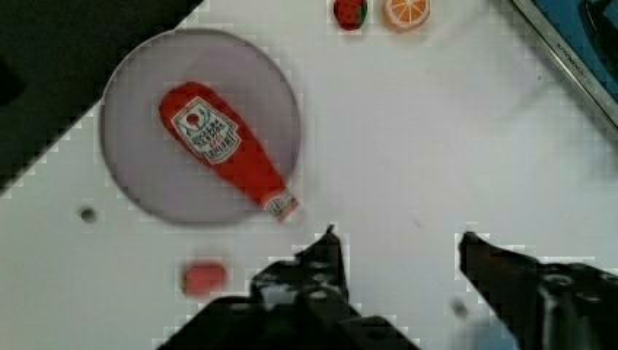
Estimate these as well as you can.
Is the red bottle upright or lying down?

The red bottle is lying down.

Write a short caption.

A robot gripper hovers over a white table set with a plate and small colourful items.

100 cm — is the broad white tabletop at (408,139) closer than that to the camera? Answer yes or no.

Yes

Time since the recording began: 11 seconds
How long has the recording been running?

The recording has been running for 11 seconds.

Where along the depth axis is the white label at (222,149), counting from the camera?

52.0 cm

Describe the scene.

A red bottle with a pale label lies on a round grey plate on a white table. A small strawberry-like item and an orange slice sit at the top edge, and a small red object is at the lower left. Dark gripper fingers reach in from the bottom, with a blue item in the top right corner.

